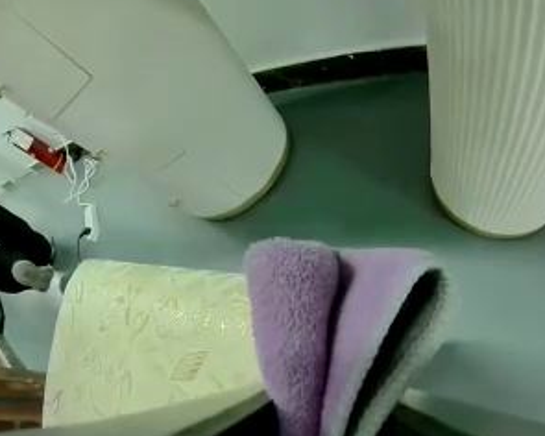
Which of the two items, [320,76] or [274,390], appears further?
[320,76]

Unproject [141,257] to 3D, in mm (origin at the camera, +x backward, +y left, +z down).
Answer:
(-956, 465, 133)

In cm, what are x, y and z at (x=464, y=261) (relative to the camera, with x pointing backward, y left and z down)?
(-46.1, -37.3, 8.1)

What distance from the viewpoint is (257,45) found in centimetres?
81.6

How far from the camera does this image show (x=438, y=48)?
0.905 ft

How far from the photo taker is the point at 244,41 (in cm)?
81.3

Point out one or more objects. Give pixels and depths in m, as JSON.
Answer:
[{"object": "folded purple terry cloth", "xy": [300, 318], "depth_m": 0.081}]

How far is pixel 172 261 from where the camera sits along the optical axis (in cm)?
86.6

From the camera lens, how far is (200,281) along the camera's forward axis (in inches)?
7.21

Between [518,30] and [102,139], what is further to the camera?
[102,139]

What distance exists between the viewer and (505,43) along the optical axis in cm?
17.9

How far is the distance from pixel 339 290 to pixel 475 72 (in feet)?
0.985

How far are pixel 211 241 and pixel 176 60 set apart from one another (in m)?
0.496

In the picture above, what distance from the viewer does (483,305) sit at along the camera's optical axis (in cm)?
40.9

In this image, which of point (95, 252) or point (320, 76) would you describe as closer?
point (320, 76)

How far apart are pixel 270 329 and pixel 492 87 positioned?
12.67 inches

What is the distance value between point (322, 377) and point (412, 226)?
55.5 centimetres

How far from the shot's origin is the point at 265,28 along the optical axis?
756 mm
